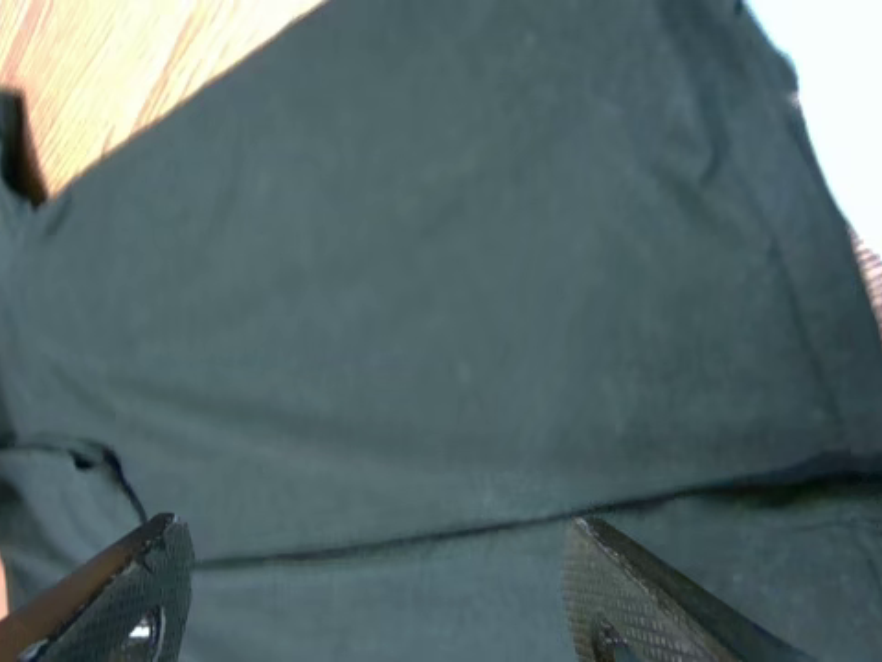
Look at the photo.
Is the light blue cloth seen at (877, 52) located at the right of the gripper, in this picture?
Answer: Yes
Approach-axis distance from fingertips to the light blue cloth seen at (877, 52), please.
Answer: 0.114 metres from the fingertips.
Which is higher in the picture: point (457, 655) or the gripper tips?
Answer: The gripper tips are higher in the picture.
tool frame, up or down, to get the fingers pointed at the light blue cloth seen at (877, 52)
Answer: The gripper should go up.
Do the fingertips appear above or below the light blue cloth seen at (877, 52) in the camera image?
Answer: The fingertips appear below the light blue cloth seen at (877, 52) in the camera image.
